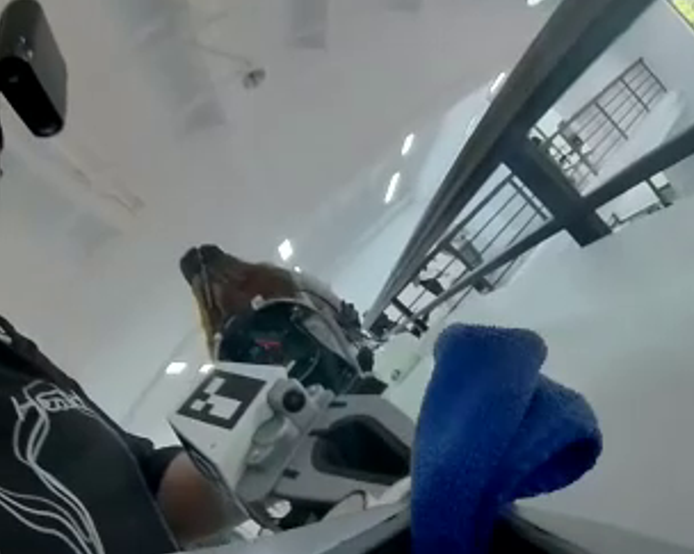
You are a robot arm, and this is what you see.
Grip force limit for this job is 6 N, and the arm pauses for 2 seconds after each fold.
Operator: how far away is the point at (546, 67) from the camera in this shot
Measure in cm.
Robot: 42.8 centimeters
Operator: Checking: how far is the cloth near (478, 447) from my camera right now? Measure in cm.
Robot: 8.1 centimeters
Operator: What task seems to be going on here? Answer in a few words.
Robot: Handling or folding a towel
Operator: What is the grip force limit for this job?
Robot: The grip force limit is 6 N.
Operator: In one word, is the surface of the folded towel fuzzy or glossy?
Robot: Fuzzy
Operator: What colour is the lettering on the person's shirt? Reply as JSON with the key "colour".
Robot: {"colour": "white"}
